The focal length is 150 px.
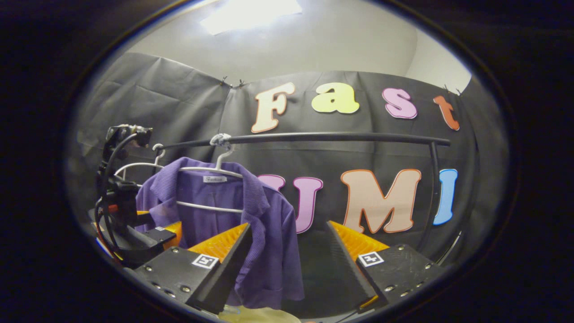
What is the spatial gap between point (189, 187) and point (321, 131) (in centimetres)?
56.1

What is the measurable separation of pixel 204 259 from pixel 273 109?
31.82 inches

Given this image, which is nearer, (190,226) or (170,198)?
(170,198)

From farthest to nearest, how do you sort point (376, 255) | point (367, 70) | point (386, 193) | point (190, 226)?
point (367, 70) > point (386, 193) > point (190, 226) > point (376, 255)

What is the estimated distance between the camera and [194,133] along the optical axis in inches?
25.94

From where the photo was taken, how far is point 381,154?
48.6 cm

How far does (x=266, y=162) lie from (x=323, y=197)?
1.046ft

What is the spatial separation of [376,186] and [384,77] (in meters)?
0.774

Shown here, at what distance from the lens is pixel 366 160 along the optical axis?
1.628ft

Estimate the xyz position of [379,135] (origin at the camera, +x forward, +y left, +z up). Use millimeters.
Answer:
(216, -166, 61)

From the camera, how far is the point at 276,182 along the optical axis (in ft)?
2.051

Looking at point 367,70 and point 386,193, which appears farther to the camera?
point 367,70

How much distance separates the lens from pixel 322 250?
492mm

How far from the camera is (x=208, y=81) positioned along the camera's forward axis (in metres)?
0.744

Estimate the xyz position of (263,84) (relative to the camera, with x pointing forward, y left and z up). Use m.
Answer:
(0.869, 0.180, 0.663)

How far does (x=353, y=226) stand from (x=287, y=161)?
0.416 m

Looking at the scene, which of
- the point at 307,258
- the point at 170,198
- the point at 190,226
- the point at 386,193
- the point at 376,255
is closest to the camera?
the point at 376,255

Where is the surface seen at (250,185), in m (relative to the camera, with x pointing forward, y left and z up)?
(0.299, 0.082, -0.051)

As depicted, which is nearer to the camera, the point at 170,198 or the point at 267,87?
the point at 170,198

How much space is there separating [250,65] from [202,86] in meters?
0.457

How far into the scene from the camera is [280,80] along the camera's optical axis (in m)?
0.819

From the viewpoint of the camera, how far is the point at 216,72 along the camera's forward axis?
2.725 feet

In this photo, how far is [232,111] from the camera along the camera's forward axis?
85.0cm
